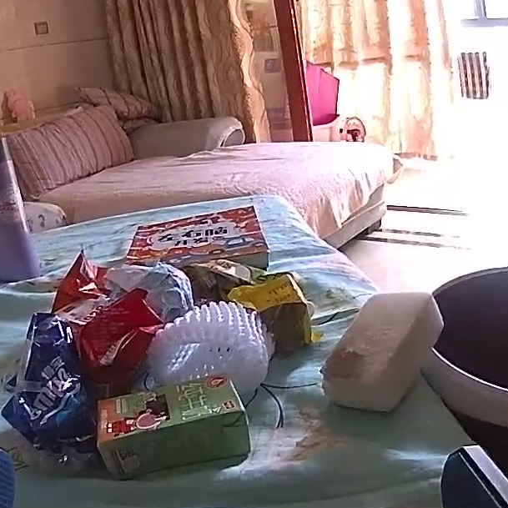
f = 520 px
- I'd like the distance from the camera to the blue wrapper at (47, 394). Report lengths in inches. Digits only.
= 11.5
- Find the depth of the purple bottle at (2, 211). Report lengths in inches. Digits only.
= 23.8
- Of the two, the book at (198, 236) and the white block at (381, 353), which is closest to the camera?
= white block
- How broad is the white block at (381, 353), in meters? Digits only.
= 0.056
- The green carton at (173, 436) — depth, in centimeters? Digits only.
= 28.2
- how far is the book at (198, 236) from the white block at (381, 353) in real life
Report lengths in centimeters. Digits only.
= 36.2
